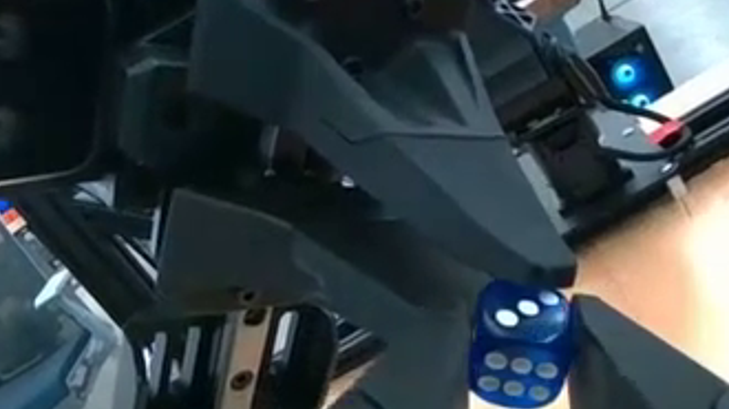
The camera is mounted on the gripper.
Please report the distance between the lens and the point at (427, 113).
5.4 inches.
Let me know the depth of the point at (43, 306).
118.2 inches.
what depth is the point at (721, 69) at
25.0 inches.
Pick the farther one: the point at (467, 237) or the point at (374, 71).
The point at (374, 71).
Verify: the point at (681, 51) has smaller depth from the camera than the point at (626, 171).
No.
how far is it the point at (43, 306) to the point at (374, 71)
123.9 inches.
